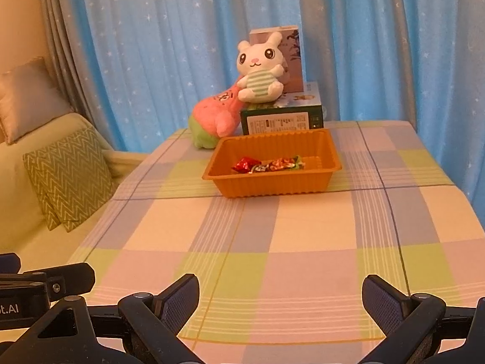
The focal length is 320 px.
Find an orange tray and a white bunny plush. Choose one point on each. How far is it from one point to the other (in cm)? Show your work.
Orange tray: pixel (315, 147), depth ≈ 75.6 cm
White bunny plush: pixel (259, 62), depth ≈ 71.6 cm
Difference across the image ≈ 25.0 cm
Depth difference = 75.6 - 71.6 = 4.0 cm
Straight-line distance = √(difference across the image² + depth difference²) = √(25.0² + 4.0²) = 25.3 cm
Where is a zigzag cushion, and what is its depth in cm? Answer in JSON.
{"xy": [71, 178], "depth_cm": 118.5}
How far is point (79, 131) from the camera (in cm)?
129.9
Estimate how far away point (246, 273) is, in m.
0.484
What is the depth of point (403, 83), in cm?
86.8
